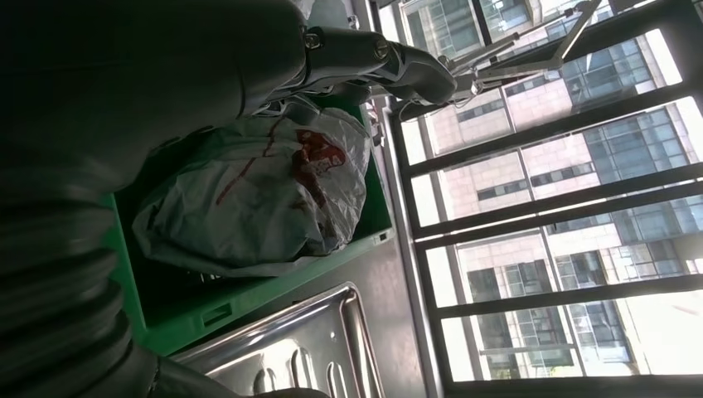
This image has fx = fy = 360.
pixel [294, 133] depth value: 33.3 centimetres.
